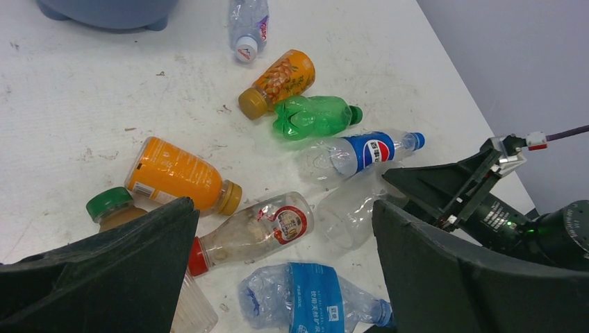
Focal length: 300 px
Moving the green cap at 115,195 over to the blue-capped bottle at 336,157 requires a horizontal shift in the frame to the right.
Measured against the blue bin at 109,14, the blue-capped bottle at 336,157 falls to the right in the image.
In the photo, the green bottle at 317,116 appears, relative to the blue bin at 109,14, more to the right.
